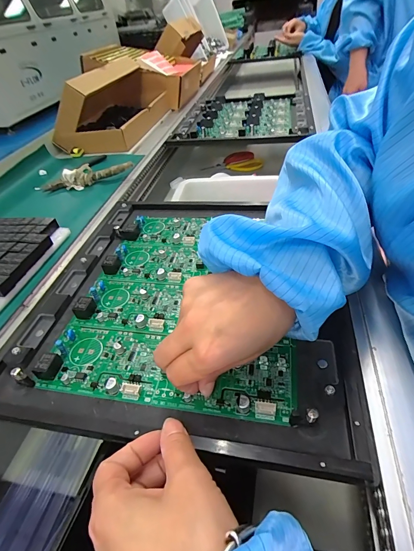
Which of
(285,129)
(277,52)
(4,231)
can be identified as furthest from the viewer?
(277,52)

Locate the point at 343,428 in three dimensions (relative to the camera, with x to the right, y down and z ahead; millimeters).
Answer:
(97, 109, 222)

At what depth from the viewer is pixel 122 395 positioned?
0.262 metres

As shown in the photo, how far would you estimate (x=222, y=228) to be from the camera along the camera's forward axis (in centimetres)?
23.6

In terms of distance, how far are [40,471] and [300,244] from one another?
0.339 metres

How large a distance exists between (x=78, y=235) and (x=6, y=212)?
0.155m

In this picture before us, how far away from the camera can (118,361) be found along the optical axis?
0.287 meters

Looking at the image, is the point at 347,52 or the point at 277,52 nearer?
the point at 347,52

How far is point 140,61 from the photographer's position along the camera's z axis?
29.46 inches

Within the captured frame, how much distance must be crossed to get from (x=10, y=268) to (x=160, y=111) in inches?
23.31

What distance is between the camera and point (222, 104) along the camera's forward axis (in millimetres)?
812

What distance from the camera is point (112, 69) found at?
0.652 meters

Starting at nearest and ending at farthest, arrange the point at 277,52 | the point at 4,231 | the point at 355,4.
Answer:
the point at 4,231 < the point at 355,4 < the point at 277,52

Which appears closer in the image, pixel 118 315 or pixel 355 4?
pixel 118 315

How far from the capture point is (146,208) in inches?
18.96

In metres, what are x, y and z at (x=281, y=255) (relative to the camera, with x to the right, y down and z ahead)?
(0.054, -0.015, 0.227)

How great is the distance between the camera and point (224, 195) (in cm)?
57.3

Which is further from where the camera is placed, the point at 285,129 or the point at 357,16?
the point at 357,16

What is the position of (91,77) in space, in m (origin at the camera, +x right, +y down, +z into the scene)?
(-0.228, -0.392, 0.612)

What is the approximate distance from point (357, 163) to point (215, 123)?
0.532 metres

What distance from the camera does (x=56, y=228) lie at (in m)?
0.423

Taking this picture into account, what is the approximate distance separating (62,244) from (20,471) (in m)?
0.260

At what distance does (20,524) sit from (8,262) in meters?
0.261
